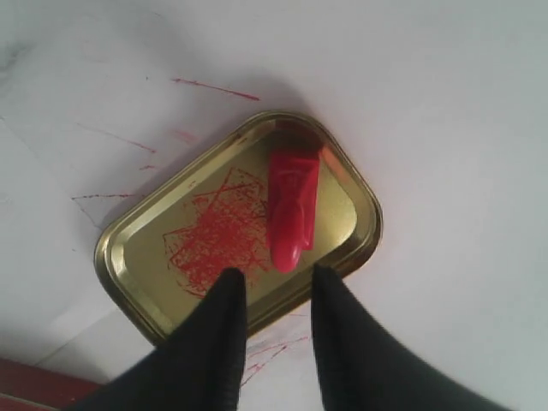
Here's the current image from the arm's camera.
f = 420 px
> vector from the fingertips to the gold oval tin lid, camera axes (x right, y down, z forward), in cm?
(-5.8, 0.3, 9.4)
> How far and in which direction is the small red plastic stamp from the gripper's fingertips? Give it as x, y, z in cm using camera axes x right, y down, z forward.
(0.7, -3.8, 5.3)
